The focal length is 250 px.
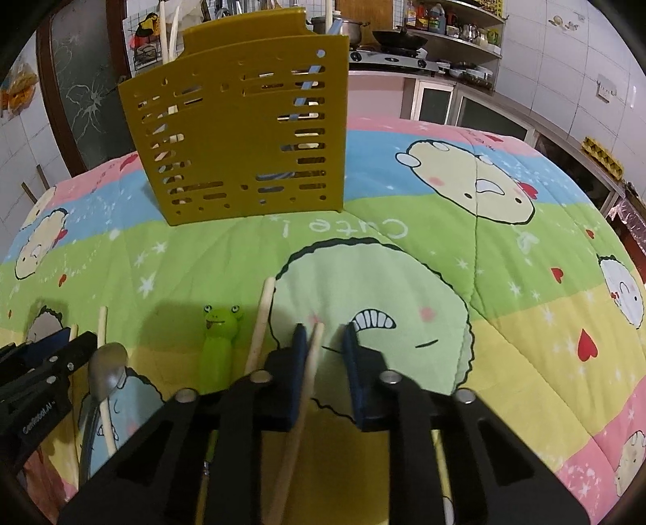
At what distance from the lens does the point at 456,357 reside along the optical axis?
0.109 m

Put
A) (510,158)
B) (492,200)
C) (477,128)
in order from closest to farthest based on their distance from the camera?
(492,200)
(510,158)
(477,128)

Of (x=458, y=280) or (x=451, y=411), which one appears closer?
(x=451, y=411)

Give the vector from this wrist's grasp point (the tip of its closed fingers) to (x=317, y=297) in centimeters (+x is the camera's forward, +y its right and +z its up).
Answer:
(0.6, -0.4, 1.9)

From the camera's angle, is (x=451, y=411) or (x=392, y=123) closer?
(x=451, y=411)

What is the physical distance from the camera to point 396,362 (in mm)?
111

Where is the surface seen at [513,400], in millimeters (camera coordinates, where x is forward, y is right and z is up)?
(89, 101, -72)

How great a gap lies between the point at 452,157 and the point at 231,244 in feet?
0.795

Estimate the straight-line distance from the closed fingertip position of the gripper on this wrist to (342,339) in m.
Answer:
0.014

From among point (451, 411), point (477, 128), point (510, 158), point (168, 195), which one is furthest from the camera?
point (477, 128)

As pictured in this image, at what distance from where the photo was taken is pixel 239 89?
113 mm

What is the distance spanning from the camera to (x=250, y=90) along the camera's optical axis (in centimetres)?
11.5

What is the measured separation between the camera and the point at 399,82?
0.975 metres

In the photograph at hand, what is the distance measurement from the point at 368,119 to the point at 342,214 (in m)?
0.199

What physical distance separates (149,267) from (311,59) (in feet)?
0.575

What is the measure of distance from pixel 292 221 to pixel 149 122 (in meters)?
0.129

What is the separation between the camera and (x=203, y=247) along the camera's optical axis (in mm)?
162

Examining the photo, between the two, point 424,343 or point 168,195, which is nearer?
point 424,343

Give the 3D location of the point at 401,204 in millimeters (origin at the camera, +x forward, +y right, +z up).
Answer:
(185, 61, 47)

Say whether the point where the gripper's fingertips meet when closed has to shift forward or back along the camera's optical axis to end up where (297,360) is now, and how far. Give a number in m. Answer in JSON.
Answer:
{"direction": "back", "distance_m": 0.037}

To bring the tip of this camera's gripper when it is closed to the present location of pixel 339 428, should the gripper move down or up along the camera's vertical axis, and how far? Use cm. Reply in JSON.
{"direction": "down", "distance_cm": 3.6}

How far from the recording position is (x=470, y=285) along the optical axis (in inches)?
5.39

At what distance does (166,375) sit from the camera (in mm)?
104

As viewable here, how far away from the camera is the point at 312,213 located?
0.182 meters

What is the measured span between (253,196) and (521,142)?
46.0cm

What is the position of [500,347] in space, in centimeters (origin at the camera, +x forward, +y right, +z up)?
(10.9, 10.0, -4.7)

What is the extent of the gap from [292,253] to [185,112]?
11.8 cm
